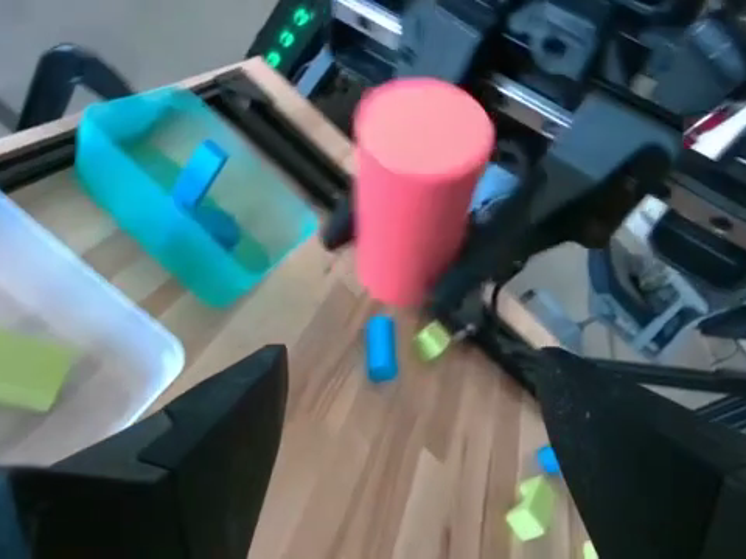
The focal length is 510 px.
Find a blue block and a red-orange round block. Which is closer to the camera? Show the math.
Blue block: pixel (381, 342), depth ≈ 51.7 cm
Red-orange round block: pixel (423, 129), depth ≈ 12.3 cm
Comparison: 12.3 < 51.7
Closer to the camera: red-orange round block
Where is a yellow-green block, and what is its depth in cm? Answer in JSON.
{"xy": [5, 367], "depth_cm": 28.3}
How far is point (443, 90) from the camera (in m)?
0.127
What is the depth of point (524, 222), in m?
0.172
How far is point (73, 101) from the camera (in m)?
0.460
